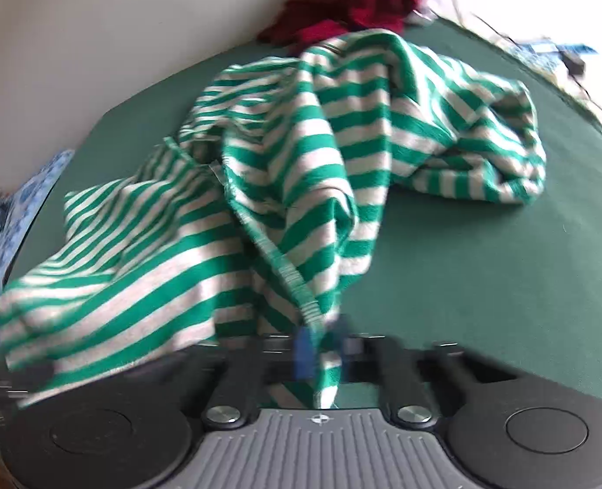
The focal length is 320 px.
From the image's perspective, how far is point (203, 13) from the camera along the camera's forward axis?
548mm

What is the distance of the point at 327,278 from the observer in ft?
0.430

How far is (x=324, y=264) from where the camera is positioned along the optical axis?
0.440 feet

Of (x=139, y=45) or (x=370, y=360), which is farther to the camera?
(x=139, y=45)

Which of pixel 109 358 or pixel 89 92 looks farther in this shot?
pixel 89 92

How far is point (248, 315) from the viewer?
0.543 ft

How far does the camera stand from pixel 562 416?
43 millimetres

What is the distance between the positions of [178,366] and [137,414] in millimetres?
26

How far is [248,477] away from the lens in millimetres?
41

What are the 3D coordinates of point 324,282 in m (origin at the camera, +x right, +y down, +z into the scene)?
(0.009, 0.015, 0.131)

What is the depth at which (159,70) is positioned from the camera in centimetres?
62.5

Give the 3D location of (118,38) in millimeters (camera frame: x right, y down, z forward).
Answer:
(-419, -459, 543)

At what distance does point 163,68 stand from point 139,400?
2.515 ft

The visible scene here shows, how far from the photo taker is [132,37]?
0.552m

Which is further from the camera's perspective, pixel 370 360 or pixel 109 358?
pixel 109 358

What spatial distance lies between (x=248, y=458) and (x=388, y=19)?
0.547 meters

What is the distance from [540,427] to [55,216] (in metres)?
0.515

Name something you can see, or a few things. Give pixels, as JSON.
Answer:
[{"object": "blue patterned cloth", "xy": [18, 218]}, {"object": "table", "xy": [516, 260]}]
